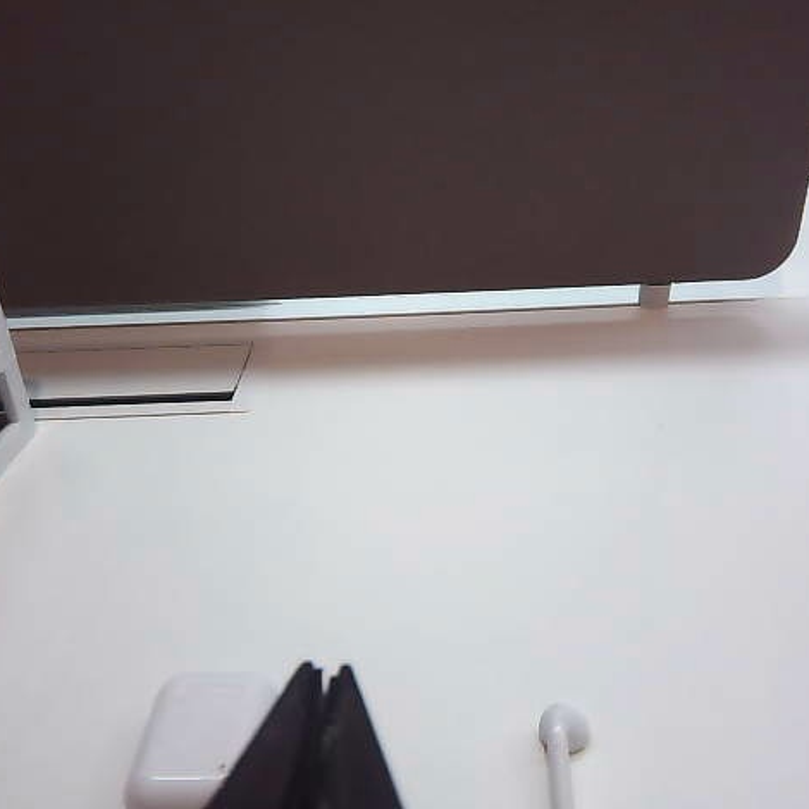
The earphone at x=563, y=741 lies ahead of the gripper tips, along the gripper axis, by 0.107 metres.
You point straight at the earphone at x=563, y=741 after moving 0.062 metres right and 0.161 metres down.
